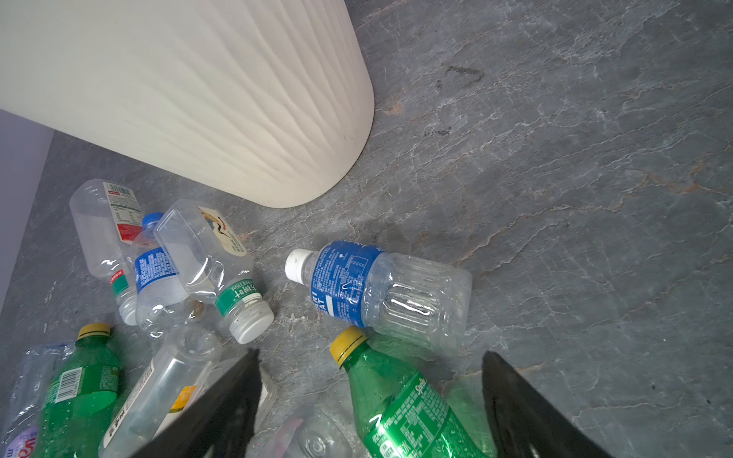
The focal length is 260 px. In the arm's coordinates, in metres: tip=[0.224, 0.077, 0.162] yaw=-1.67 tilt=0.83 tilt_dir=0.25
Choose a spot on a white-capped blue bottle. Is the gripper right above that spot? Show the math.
White-capped blue bottle: pixel (395, 293)
Spot straight below the gripper: (415, 338)
Error right in the image ≈ -0.012 m
Error up in the image ≈ 0.028 m
Image right, in the arm's axes = (cos(yaw), sin(yaw)) = (cos(-1.67), sin(-1.67)) = (-0.099, -0.995)
Image up, in the arm's axes = (-sin(yaw), cos(yaw)) = (0.995, -0.099)
Move = error right * image right + error up * image up = -0.012 * (-0.099, -0.995) + 0.028 * (0.995, -0.099) = (0.029, 0.009) m
New position = tip + move = (0.224, 0.077) + (0.029, 0.009) = (0.253, 0.086) m
Length of the move = sqrt(0.029^2 + 0.009^2) = 0.030 m
Lined up (within 0.02 m)? 0.030 >= 0.02, so no
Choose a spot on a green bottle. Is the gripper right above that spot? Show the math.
Green bottle: pixel (408, 425)
Spot straight below the gripper: (415, 338)
Error right in the image ≈ -0.007 m
Error up in the image ≈ -0.049 m
Image right, in the arm's axes = (cos(yaw), sin(yaw)) = (cos(-1.67), sin(-1.67)) = (-0.099, -0.995)
Image up, in the arm's axes = (-sin(yaw), cos(yaw)) = (0.995, -0.099)
Move = error right * image right + error up * image up = -0.007 * (-0.099, -0.995) + (-0.049) * (0.995, -0.099) = (-0.048, 0.012) m
New position = tip + move = (0.224, 0.077) + (-0.048, 0.012) = (0.176, 0.089) m
Length of the move = sqrt((-0.048)^2 + 0.012^2) = 0.049 m
Lined up (within 0.02 m)? 0.049 >= 0.02, so no
